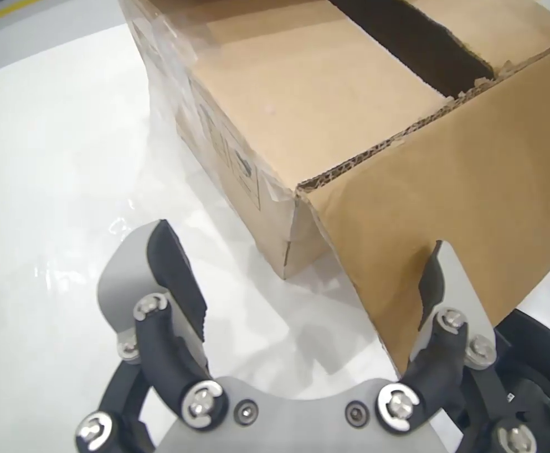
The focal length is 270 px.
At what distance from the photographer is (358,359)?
0.225 meters

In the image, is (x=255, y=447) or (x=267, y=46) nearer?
(x=255, y=447)

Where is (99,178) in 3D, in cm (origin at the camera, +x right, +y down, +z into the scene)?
(-19.0, -5.2, 29.7)

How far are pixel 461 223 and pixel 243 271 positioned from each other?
0.611 ft

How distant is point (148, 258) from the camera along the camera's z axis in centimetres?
8.9

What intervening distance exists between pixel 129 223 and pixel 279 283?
0.163 m

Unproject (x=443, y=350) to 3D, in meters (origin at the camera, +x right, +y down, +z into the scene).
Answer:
(0.047, 0.035, 0.068)

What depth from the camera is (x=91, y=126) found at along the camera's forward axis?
0.325 meters

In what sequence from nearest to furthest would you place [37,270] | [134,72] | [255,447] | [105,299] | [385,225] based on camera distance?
1. [255,447]
2. [105,299]
3. [385,225]
4. [37,270]
5. [134,72]

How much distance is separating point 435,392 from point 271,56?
16.9cm

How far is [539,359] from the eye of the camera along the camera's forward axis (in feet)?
1.626

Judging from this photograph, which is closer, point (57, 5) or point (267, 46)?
point (267, 46)

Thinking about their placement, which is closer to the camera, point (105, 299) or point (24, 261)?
point (105, 299)

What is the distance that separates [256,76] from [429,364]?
0.490 ft

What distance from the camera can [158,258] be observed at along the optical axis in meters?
0.095

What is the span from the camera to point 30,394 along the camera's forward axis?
21.5cm

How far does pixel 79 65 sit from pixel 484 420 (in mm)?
521

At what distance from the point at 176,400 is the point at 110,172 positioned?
0.302 meters

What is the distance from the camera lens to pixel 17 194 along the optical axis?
0.287 metres

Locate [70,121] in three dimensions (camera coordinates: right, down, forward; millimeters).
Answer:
(-246, -127, 327)

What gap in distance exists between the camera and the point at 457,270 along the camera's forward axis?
0.092 metres

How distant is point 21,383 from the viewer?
21.7 cm

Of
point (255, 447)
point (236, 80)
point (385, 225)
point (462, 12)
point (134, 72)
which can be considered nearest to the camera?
point (255, 447)
